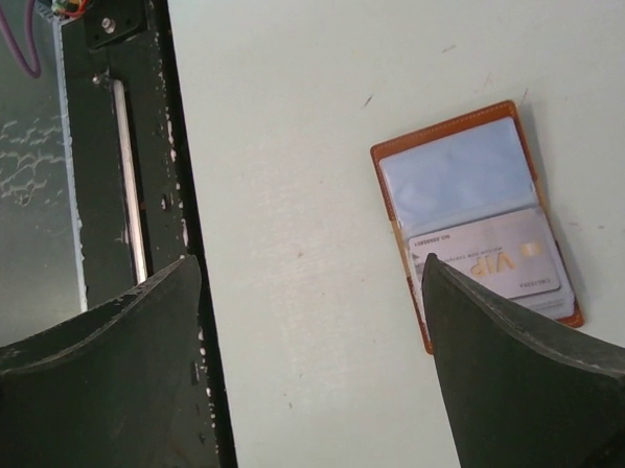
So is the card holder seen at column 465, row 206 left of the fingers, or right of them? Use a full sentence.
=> To line up with the card holder seen at column 465, row 206, the gripper must shift right.
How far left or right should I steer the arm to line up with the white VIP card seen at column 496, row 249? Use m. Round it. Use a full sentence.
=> The side offset from the fingertips to the white VIP card seen at column 496, row 249 works out to 0.12 m to the right.
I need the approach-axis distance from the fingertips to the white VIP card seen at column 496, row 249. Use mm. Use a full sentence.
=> The along-axis distance from the fingertips to the white VIP card seen at column 496, row 249 works out to 90 mm.
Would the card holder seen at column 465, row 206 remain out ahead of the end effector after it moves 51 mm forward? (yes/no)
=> Yes
